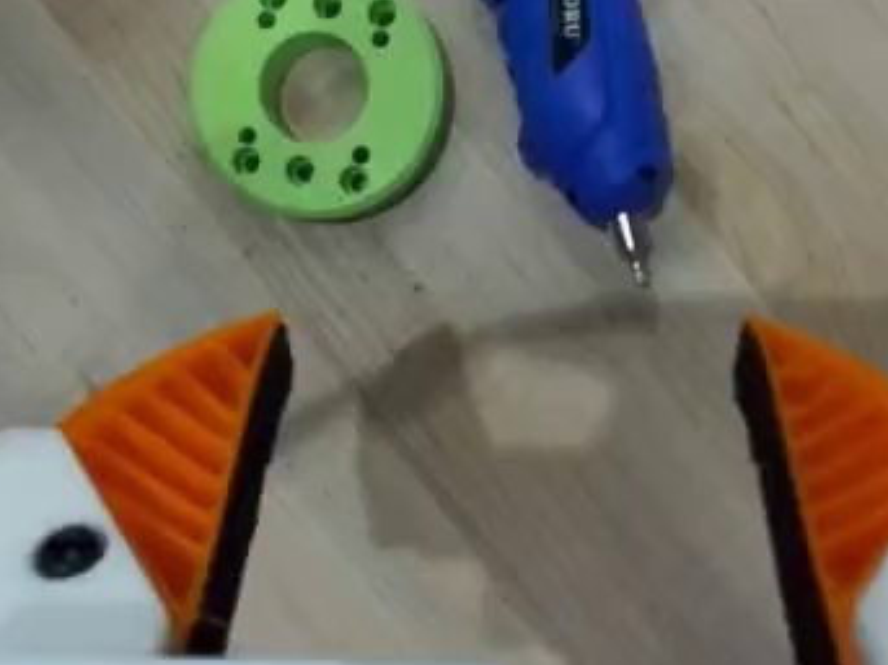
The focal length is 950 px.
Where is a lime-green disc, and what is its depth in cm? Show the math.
Location: (311, 6)
Opposite edges: (190, 90), (446, 90)
Size in the image = 446 − 190 = 256 px
Real size ≈ 8.9 cm
Depth = focal length × real size ÷ size in the image = 950 × 8.9 ÷ 256 = 33.0 cm
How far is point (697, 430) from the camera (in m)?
0.34
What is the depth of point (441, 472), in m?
0.34
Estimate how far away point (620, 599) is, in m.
0.34
